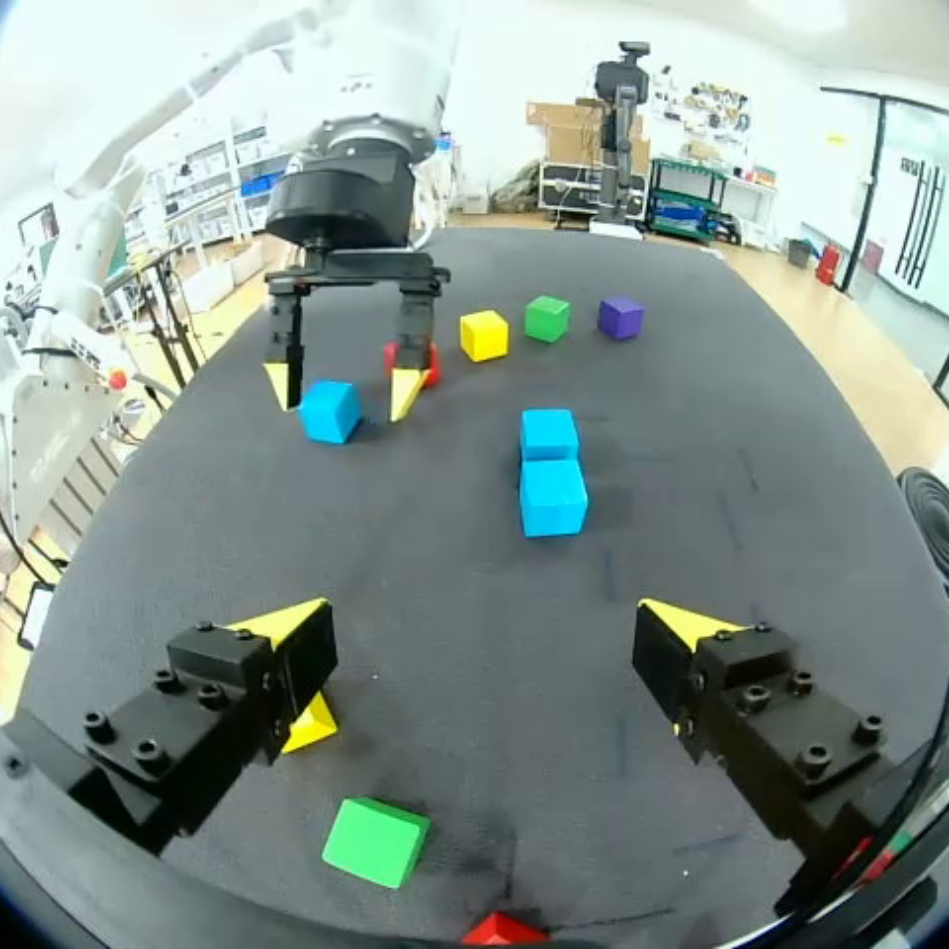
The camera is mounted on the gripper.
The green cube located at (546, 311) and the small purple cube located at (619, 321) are 2.8 in apart.
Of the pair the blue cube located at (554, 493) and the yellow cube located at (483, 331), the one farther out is the yellow cube.
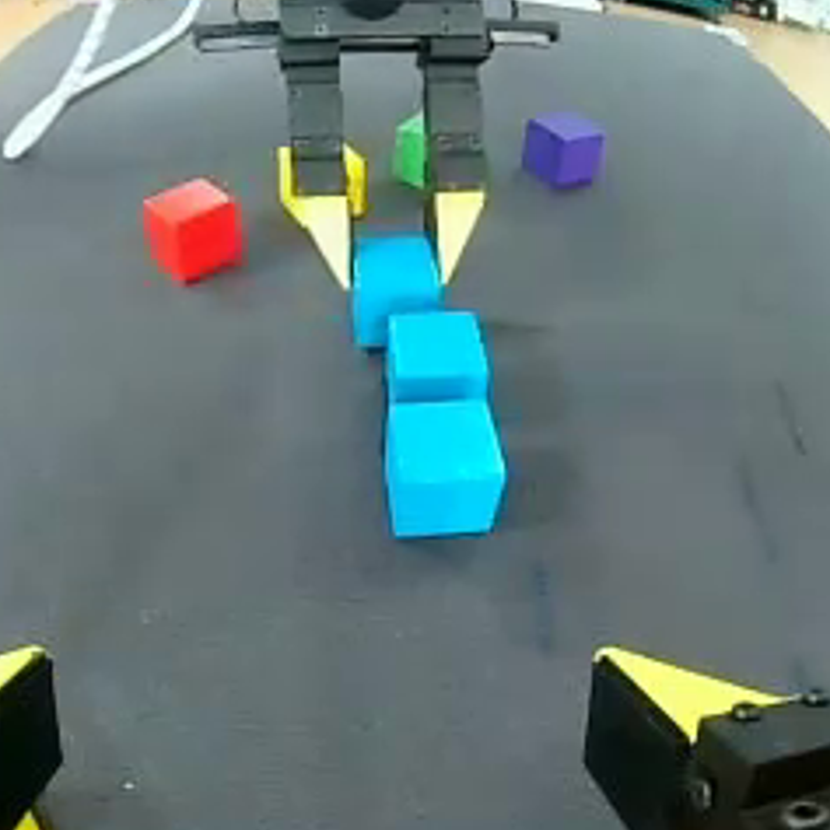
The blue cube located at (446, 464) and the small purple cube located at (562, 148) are 8.9 in apart.
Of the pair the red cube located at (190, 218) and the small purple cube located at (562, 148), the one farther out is the small purple cube.
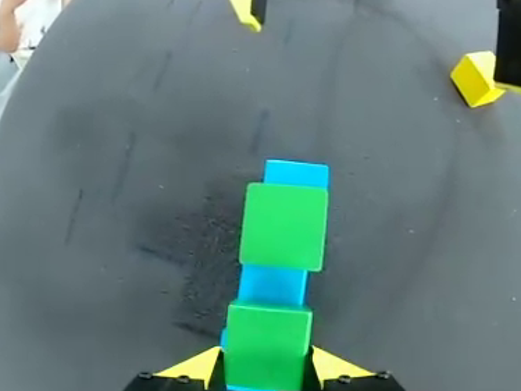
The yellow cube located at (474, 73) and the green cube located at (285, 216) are 6.9 in apart.
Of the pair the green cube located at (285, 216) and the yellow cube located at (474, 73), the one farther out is the yellow cube.
